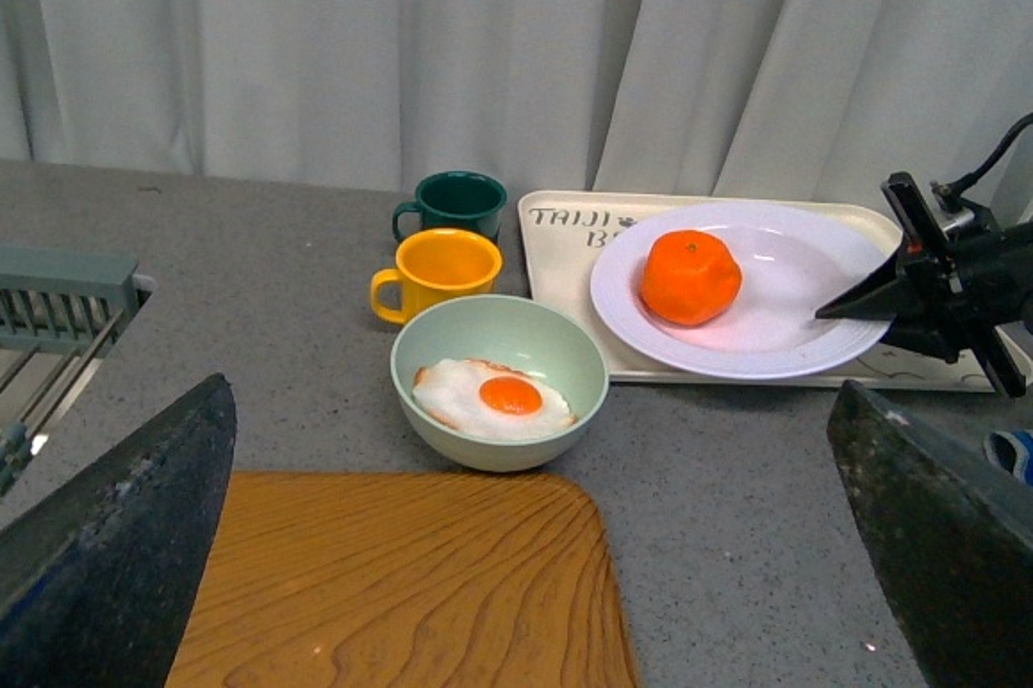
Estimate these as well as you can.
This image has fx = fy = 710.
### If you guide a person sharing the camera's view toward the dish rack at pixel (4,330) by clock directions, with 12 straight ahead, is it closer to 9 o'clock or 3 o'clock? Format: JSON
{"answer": "9 o'clock"}

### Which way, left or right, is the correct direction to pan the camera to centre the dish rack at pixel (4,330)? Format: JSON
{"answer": "left"}

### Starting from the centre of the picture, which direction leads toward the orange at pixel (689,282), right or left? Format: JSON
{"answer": "right"}

